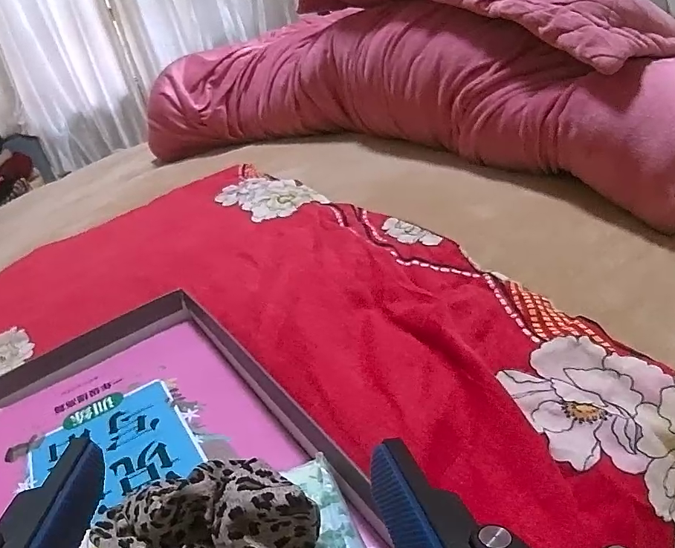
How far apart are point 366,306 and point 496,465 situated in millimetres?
173

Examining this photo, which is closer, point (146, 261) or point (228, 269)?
point (228, 269)

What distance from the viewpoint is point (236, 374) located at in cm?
30.1

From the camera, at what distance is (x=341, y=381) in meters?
0.267

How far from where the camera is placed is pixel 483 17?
0.510 meters

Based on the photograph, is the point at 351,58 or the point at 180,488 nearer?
the point at 180,488

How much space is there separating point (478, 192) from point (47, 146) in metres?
2.683

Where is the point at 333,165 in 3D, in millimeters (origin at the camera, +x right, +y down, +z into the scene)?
(-3, -174, 725)

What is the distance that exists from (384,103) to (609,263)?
471 mm

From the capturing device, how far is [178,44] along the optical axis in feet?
8.366

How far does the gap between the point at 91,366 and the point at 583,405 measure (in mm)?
362

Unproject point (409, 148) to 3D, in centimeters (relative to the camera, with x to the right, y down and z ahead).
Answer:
(12.5, -20.7, 73.9)

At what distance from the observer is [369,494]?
17.6cm

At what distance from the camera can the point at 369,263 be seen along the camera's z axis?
394mm

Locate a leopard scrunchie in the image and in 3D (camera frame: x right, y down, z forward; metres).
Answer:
(208,547), at (-0.043, 0.099, 0.140)

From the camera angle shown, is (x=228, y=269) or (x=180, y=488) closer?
(x=180, y=488)

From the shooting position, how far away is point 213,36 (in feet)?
8.738

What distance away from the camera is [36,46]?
206.4cm
